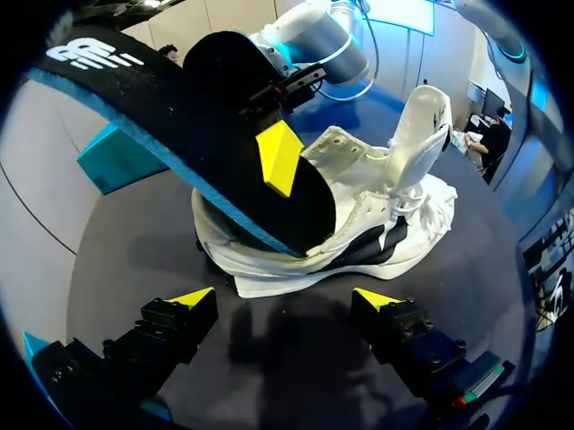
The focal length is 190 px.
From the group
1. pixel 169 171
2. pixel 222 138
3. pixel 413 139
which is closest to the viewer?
pixel 222 138

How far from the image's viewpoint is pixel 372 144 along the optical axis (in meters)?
0.313

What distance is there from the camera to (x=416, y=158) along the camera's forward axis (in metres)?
0.078

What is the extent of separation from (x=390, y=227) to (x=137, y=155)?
425 millimetres

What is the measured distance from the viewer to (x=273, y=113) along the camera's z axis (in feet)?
0.383

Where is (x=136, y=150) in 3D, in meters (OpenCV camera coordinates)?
(-0.288, -0.135, 0.266)

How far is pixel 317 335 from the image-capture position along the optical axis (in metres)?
0.156

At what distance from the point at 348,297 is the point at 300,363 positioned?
0.267ft

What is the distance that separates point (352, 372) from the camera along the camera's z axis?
0.128 metres

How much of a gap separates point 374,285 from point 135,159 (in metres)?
0.454

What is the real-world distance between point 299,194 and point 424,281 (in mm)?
182

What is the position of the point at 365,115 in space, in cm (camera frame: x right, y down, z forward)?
(19.9, -25.9, 38.9)

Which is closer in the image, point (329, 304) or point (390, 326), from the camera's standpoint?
point (390, 326)

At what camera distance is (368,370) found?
0.126 metres

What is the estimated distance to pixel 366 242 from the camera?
0.137 metres

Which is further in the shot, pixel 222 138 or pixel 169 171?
pixel 169 171

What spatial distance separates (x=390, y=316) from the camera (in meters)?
0.067

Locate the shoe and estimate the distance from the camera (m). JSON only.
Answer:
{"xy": [359, 236], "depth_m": 0.127}
